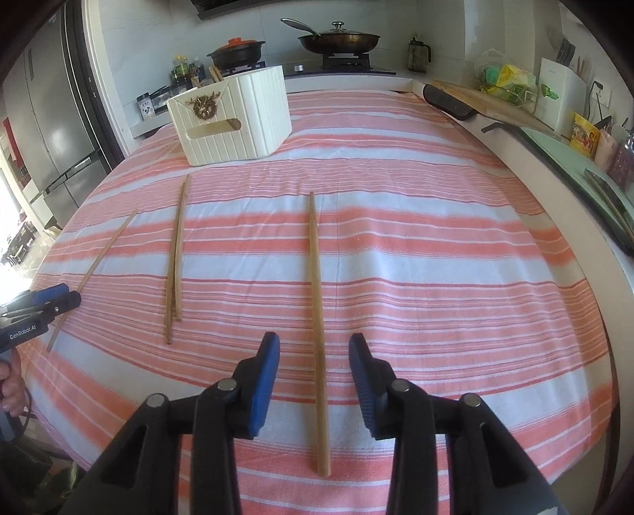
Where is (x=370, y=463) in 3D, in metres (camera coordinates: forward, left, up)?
(0.095, -0.030, -0.097)

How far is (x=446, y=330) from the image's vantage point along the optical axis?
0.139 metres

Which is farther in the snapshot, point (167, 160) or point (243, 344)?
point (167, 160)

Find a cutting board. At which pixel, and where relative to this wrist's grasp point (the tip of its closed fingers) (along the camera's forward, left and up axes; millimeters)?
[475, 99], offset (160, -306, 366)

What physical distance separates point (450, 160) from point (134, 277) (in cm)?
40.9

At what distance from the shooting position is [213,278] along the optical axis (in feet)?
0.607

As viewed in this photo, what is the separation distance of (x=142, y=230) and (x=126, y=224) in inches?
2.16

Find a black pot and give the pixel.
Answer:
[237, 52]

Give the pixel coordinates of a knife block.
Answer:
(562, 82)

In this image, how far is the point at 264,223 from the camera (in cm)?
21.9

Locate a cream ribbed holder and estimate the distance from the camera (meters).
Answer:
[234, 118], 0.263 meters

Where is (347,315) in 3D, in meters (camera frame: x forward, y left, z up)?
(0.154, -0.023, -0.027)

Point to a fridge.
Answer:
(52, 118)

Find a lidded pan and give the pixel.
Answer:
(339, 40)

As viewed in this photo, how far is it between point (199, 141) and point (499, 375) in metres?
0.430

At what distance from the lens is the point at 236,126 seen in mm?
272

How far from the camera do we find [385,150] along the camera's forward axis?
29.2 cm

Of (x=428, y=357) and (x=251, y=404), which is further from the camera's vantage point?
(x=428, y=357)

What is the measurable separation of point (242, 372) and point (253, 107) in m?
0.303

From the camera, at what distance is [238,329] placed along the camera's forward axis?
0.509 feet

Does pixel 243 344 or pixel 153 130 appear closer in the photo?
pixel 243 344

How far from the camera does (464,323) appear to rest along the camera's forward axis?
0.457ft

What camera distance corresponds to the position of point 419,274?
168mm
